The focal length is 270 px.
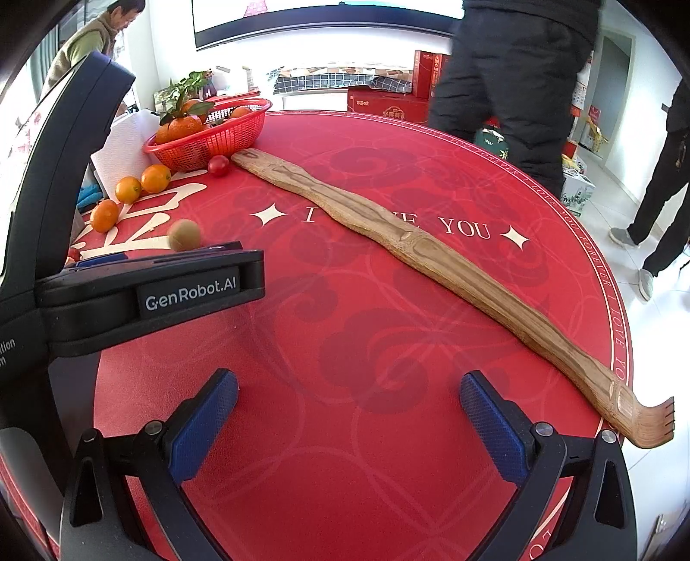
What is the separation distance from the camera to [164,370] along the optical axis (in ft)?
0.37

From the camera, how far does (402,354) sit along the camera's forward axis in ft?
0.40

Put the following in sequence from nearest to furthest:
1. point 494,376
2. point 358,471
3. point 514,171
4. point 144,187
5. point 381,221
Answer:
point 358,471
point 494,376
point 381,221
point 144,187
point 514,171

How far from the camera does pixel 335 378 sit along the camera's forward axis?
11.6 cm

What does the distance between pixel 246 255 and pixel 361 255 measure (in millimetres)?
84

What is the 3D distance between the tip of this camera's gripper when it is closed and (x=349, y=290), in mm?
42

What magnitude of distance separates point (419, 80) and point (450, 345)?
59.55 inches

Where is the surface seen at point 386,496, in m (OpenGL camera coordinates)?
(0.016, -0.082, -0.084)

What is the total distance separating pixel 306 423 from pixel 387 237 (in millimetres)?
115

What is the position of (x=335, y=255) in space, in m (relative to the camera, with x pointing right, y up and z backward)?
(-0.008, 0.024, -0.162)

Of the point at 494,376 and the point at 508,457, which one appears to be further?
the point at 494,376

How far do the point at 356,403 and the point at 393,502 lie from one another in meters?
0.05

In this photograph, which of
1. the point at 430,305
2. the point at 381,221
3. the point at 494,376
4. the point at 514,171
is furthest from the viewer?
the point at 514,171

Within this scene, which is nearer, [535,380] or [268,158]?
[535,380]

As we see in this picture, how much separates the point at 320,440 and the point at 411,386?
0.154 ft

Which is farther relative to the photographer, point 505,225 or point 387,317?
point 505,225

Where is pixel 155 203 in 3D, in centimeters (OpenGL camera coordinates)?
(-20.2, 9.6, -21.5)

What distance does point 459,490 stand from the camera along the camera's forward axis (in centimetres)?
8.3

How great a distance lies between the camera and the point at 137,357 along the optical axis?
0.12 meters

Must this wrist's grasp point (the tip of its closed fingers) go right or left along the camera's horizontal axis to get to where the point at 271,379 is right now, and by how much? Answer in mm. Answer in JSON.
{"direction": "left", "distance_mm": 36}

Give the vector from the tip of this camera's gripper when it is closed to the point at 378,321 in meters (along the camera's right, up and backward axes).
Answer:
(0.015, 0.023, -0.005)

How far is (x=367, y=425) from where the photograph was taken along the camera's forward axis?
10.3 centimetres

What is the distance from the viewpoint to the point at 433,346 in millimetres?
125

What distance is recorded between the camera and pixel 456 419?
0.338ft

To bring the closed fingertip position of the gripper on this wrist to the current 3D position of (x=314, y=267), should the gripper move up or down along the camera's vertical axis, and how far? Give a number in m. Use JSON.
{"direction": "up", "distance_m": 0.052}

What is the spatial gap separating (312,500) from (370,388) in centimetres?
5.7

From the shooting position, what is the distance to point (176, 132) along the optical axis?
21.1cm
